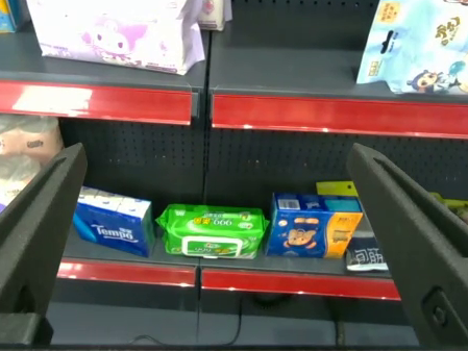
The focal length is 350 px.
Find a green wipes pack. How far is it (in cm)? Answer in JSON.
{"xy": [211, 231], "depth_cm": 62.4}
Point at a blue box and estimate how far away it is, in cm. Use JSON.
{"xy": [315, 220], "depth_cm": 62.2}
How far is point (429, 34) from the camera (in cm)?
35.6
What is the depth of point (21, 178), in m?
0.581
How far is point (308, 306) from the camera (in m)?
0.977
